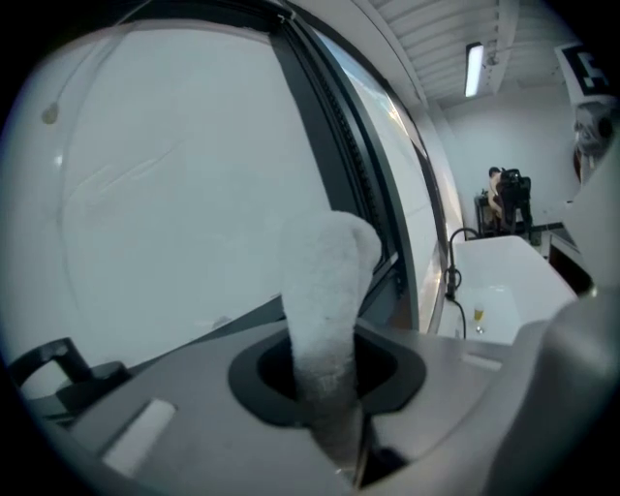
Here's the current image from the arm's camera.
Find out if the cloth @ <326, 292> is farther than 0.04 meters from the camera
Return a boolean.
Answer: True
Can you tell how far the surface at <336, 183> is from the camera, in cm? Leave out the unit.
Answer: 21.4
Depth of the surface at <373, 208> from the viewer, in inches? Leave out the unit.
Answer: 7.9
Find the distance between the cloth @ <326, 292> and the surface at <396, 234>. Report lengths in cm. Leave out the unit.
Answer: 19.0
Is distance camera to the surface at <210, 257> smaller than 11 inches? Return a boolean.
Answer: True
